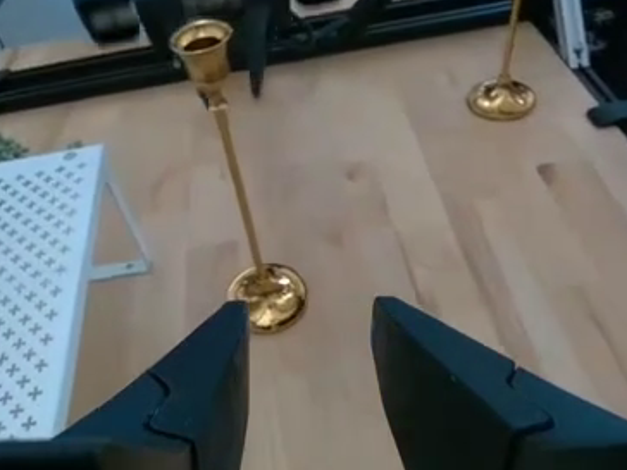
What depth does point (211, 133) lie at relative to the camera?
0.61m

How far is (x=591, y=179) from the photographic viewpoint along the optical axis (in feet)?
1.69

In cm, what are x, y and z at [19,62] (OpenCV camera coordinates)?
(-41.7, -24.5, 74.3)

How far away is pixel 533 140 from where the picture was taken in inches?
21.91

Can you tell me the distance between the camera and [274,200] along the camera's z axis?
0.53 metres

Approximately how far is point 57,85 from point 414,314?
70.6cm

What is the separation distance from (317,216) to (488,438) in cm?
45.0

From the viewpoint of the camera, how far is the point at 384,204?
0.52 meters

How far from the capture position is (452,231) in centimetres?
49.0

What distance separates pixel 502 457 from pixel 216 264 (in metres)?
0.44

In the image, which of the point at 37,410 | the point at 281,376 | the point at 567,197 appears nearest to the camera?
the point at 37,410

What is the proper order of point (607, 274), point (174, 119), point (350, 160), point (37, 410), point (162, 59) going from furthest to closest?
point (162, 59)
point (174, 119)
point (350, 160)
point (607, 274)
point (37, 410)

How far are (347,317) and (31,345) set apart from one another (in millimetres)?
235

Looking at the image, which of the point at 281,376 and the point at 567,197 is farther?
the point at 567,197

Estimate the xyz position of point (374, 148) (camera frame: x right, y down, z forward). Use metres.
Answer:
(0.060, -0.087, 0.568)

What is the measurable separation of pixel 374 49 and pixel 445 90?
120 mm

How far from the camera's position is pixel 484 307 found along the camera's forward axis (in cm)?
43.8

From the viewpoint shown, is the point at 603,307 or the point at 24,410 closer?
the point at 24,410

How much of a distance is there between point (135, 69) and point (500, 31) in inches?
17.77

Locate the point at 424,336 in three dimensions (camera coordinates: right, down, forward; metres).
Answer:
(0.017, 0.016, 0.088)

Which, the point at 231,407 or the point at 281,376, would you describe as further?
the point at 281,376

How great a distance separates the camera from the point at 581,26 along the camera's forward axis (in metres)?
0.63

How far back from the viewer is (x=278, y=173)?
0.56 meters
